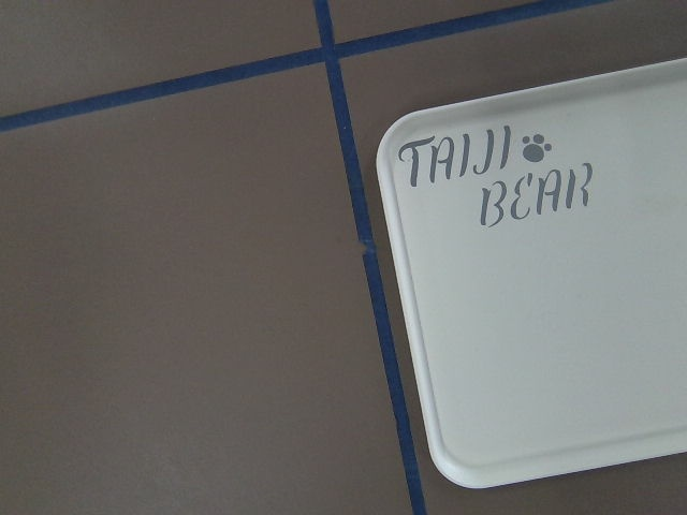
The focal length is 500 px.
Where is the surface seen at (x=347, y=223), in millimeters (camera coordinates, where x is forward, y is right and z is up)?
(355, 2, 26)

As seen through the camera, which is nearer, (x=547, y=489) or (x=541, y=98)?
(x=541, y=98)

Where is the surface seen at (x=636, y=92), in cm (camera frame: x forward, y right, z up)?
(34.1, 20.0, 11.5)

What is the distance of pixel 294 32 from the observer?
13.60 inches

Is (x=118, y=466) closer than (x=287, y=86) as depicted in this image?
No

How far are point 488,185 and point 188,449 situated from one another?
0.291m

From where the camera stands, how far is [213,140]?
1.160 feet

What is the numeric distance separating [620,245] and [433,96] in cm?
16.8

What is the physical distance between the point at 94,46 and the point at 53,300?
18.5 cm

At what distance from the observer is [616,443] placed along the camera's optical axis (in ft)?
1.177

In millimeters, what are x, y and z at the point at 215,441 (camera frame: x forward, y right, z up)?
(371, -96, -135)

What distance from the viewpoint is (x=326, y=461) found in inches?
14.53

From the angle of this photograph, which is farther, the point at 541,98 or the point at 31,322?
the point at 31,322

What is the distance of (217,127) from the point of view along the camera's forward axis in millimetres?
353

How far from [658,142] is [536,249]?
0.110 meters

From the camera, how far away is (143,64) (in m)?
0.350

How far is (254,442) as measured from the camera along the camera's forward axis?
37.0 centimetres

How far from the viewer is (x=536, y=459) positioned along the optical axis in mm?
361

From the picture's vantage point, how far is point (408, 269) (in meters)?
0.353

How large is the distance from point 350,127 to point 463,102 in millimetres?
78

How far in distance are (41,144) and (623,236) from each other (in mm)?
418
